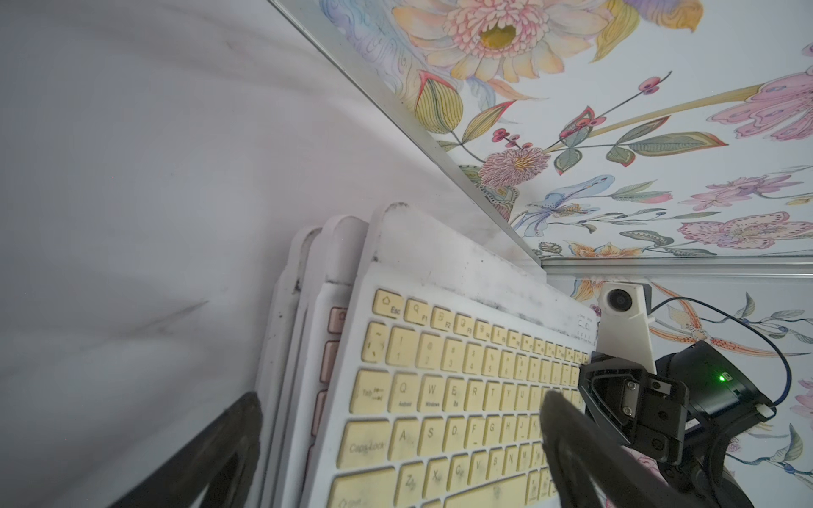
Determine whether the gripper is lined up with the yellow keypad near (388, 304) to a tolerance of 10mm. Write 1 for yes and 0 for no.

0

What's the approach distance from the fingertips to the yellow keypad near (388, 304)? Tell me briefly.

Something like 25mm.

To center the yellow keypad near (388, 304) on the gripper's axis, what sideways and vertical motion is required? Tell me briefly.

It's 6mm left and 22mm up in the gripper's frame.

